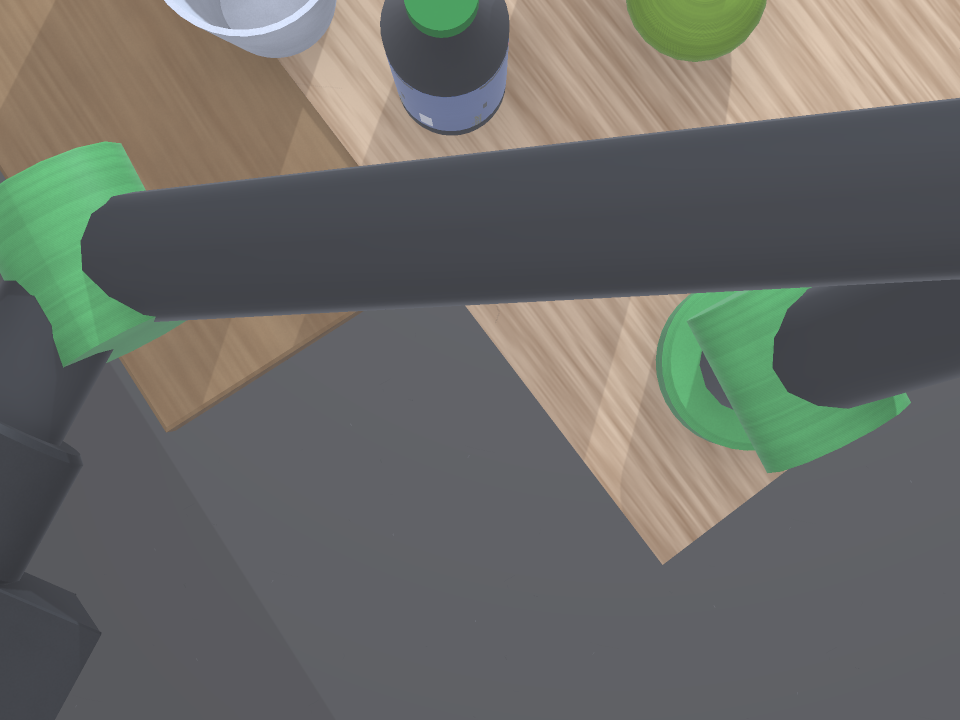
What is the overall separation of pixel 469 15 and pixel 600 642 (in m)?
1.148

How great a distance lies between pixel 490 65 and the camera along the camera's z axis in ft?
2.116

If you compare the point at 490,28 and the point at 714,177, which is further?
the point at 490,28

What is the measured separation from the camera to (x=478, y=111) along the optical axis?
0.723 meters

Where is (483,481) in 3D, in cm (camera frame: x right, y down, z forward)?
(0.4, 13.3, 164.5)

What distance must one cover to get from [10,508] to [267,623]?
1104mm

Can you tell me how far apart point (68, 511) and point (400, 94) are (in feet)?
3.435

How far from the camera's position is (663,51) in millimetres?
739

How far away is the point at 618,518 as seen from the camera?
1.644 meters

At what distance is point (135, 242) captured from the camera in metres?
0.554

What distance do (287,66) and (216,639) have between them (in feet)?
3.288

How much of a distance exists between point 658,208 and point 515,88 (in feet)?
1.121

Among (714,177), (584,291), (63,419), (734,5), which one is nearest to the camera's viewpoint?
(714,177)

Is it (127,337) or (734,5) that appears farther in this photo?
(734,5)

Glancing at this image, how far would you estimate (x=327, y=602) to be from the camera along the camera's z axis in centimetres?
164.4

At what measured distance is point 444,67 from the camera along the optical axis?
63.2 centimetres

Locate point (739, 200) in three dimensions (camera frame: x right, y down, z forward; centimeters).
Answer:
(7.5, -4.6, 43.3)

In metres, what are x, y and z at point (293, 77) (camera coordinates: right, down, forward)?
(-0.096, -0.146, 0.773)

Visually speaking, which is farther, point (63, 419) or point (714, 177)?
point (63, 419)

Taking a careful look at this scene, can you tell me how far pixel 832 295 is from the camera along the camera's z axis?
1.849ft

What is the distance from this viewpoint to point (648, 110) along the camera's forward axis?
772 mm

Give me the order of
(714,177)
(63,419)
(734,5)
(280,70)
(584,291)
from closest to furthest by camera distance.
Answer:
(714,177) → (584,291) → (63,419) → (734,5) → (280,70)

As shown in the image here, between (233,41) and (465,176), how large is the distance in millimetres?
256
